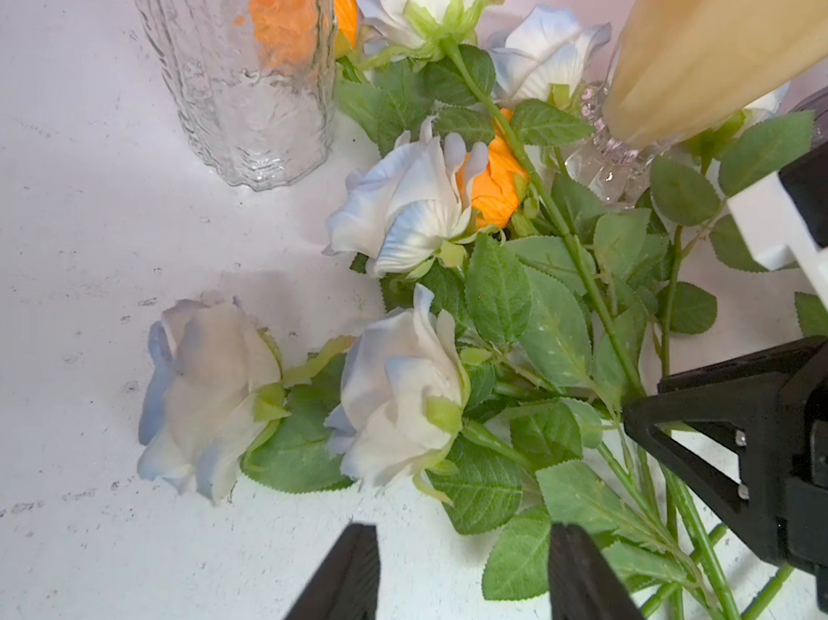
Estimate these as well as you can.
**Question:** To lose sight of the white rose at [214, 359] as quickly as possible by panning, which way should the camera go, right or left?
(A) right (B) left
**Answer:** A

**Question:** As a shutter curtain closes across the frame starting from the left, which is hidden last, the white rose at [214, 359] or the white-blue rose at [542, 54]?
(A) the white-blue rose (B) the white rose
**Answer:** A

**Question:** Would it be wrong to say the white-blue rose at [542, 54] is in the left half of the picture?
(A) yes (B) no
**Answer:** A

